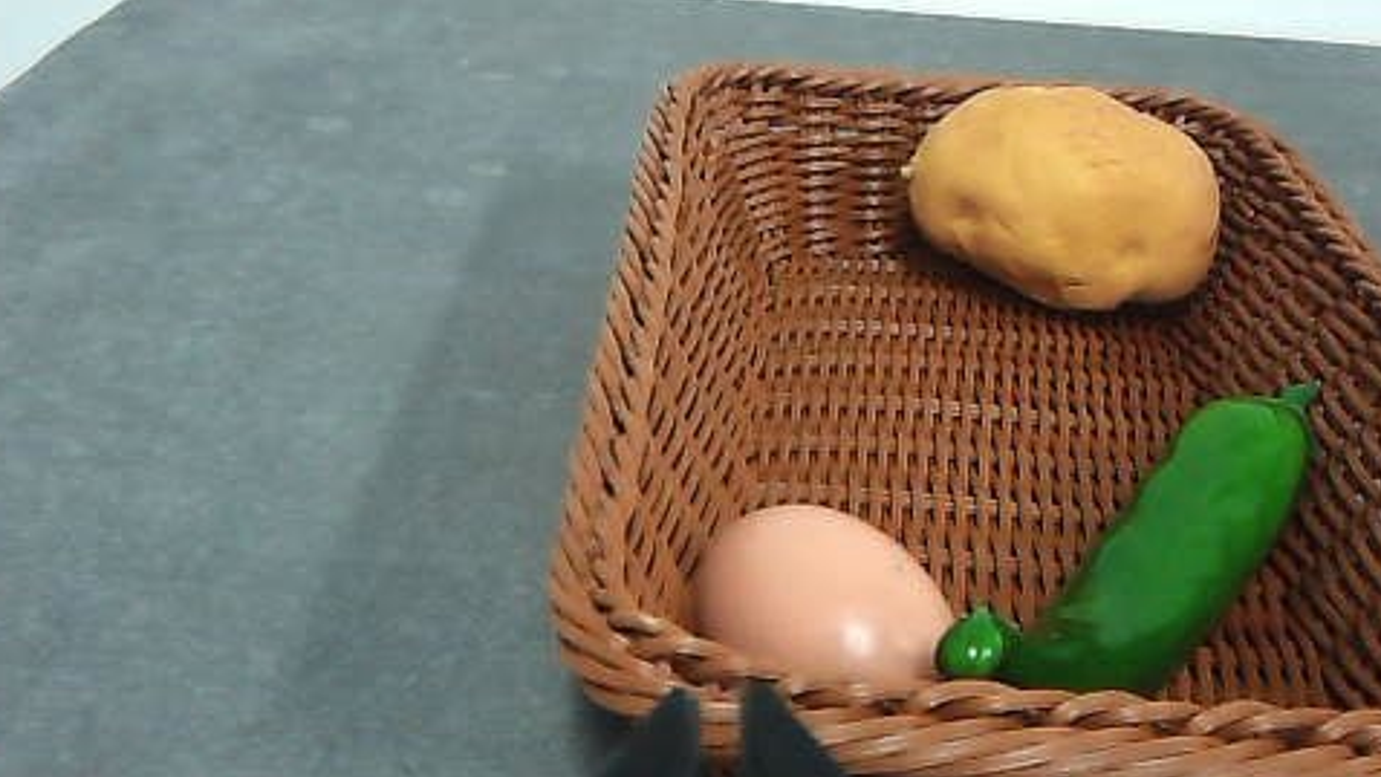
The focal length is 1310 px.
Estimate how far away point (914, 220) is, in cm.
41.5
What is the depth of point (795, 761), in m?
0.104
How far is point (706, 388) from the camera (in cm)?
32.5
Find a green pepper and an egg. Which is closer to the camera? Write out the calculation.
Green pepper: at (1197, 532), depth ~ 28.4 cm
Egg: at (810, 590), depth ~ 25.3 cm
Compare the depths: 25.3 < 28.4
Answer: egg
